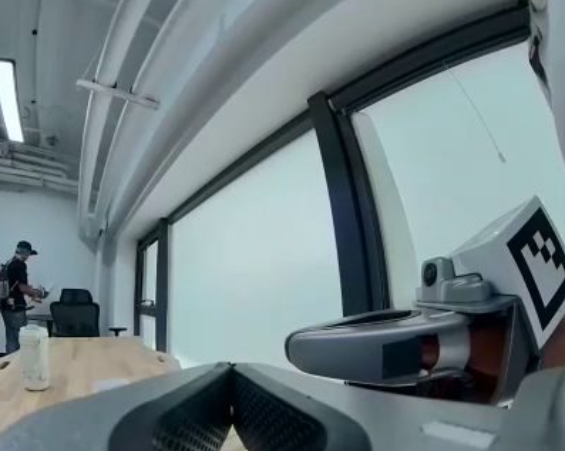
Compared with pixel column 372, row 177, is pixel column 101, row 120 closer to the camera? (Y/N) N
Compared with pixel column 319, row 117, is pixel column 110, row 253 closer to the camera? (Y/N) N
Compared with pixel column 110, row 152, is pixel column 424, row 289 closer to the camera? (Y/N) Y
